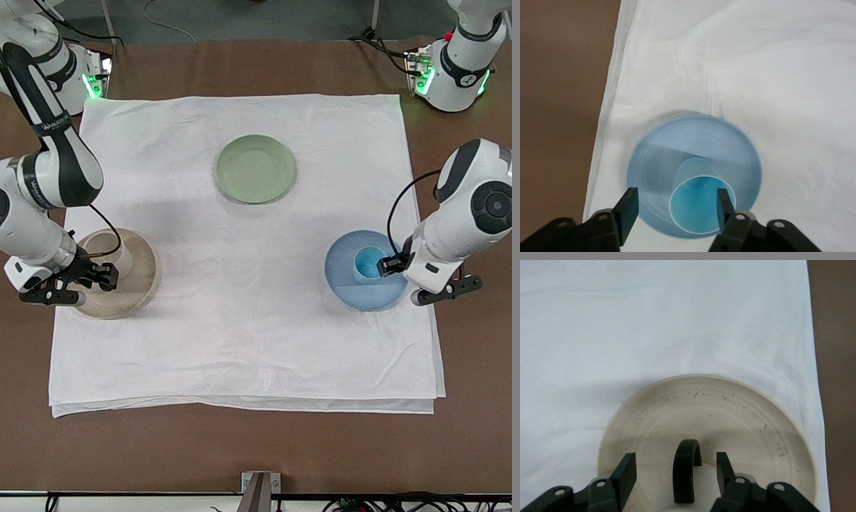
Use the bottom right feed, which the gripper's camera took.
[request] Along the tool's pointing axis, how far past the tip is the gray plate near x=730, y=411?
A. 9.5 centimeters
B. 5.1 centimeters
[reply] B
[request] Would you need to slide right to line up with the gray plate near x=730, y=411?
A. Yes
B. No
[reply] A
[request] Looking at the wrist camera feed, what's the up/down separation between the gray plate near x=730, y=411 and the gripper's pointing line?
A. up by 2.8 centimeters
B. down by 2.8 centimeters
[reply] A
